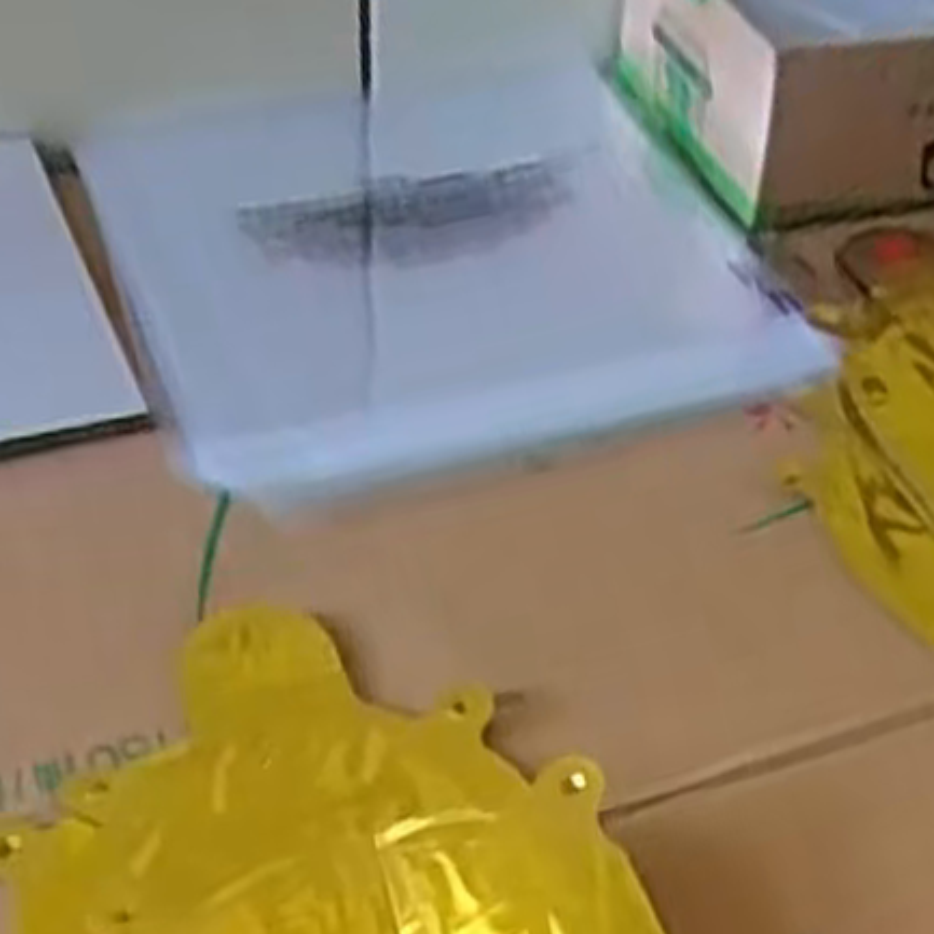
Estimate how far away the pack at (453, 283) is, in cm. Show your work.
Endpoints: (142, 362), (737, 227)
Real span ≈ 21.0 cm
Span in the image = √((737 - 142)² + (362 - 227)²) = 610 px
Focal length ≈ 1730 px
Distance from the camera = focal length × real span / span in the image = 1730 × 21.0 / 610 = 59.6 cm
